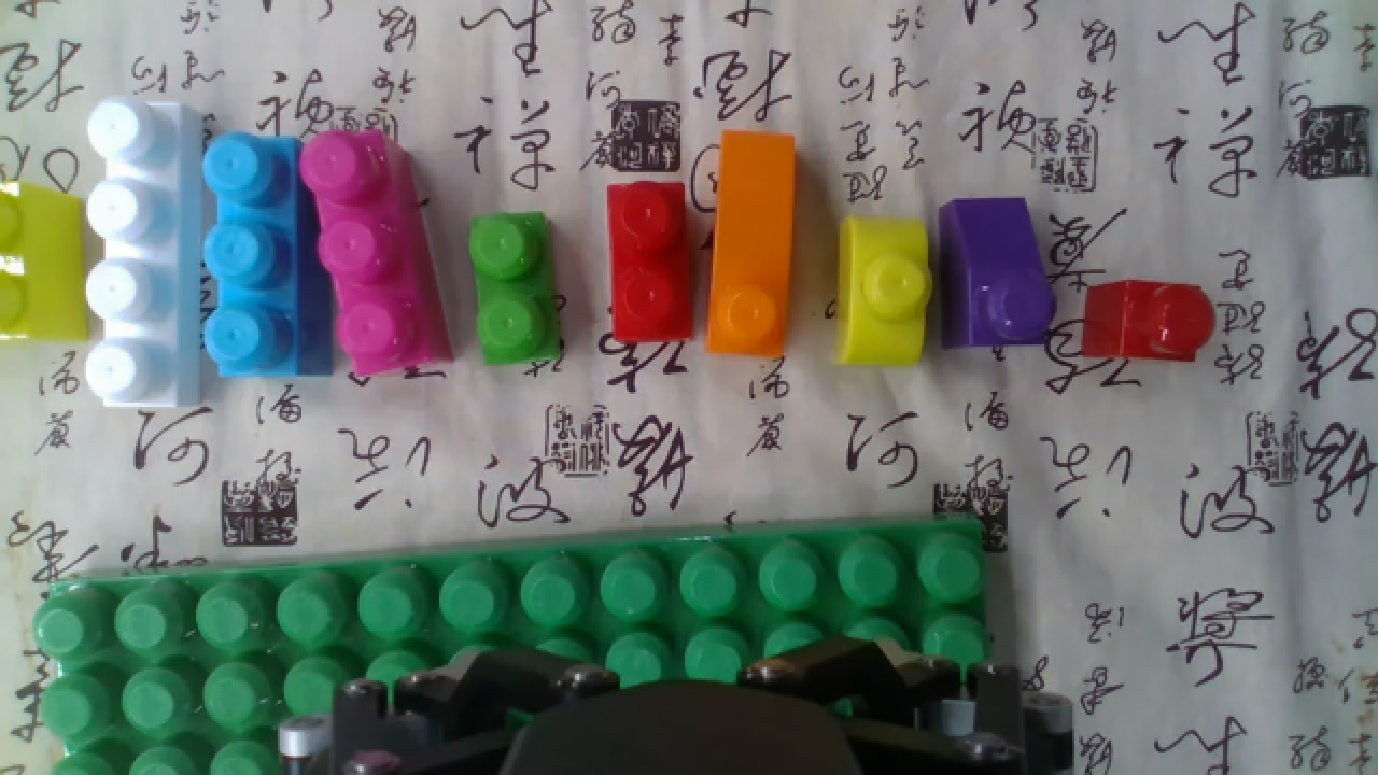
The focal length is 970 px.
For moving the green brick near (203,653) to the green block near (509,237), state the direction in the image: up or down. Up
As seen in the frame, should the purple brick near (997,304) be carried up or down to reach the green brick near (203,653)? Down
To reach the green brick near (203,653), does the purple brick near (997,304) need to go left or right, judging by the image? Left
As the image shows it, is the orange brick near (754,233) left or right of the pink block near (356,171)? Right
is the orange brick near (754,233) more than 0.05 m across Nope
